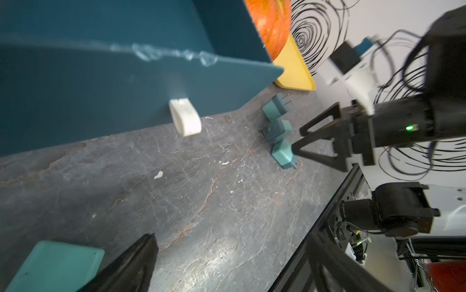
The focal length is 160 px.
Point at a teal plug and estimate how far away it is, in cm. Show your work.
Position in the image: (282, 153)
Opposite edges: (275, 143), (295, 165)
Apparent size = √((295 − 275)² + (165 − 143)²) = 30 px
Physical size ≈ 5.7 cm
Depth = focal length × physical size ÷ apparent size = 160 × 5.7 ÷ 30 = 30.4 cm
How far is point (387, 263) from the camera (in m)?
0.471
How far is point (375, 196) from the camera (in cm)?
35.5
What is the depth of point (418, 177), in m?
0.522
